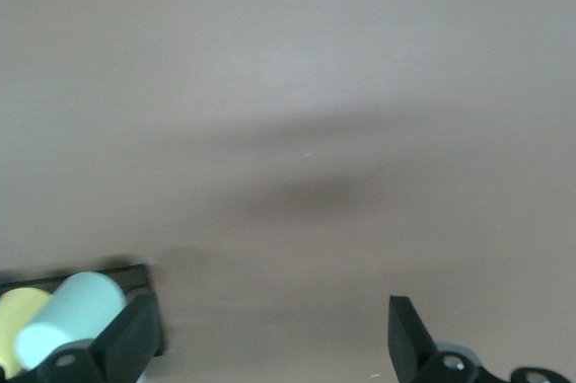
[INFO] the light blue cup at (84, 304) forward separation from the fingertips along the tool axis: 0.23 m
